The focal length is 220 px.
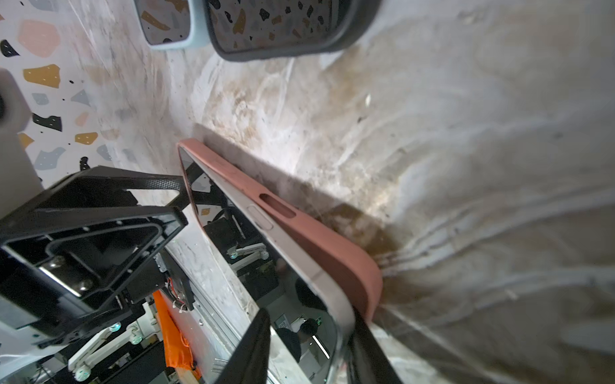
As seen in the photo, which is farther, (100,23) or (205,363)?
(205,363)

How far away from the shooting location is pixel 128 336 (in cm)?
112.4

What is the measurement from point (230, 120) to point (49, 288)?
0.14m

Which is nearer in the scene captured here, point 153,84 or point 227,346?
point 153,84

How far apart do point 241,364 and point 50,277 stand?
14.0cm

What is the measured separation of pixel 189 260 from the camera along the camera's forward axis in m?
0.29

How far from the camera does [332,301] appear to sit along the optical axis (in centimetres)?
7.1

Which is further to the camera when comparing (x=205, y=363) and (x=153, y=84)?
(x=205, y=363)

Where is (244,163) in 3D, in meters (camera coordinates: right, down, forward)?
(-0.035, -0.015, 0.125)

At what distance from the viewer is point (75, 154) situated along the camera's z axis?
51.3cm

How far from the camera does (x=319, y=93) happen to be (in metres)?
0.08

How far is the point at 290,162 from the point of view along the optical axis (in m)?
0.10

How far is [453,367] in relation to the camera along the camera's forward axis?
3.01 inches

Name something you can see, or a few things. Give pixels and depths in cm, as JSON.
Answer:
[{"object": "pink phone case", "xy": [321, 249], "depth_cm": 8.4}]

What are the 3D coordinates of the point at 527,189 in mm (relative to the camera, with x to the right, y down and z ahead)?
(49, -1, 49)

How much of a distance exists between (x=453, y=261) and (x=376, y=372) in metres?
0.04

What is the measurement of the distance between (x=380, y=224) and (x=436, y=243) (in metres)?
0.02

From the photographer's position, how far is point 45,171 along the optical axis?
1.602 feet
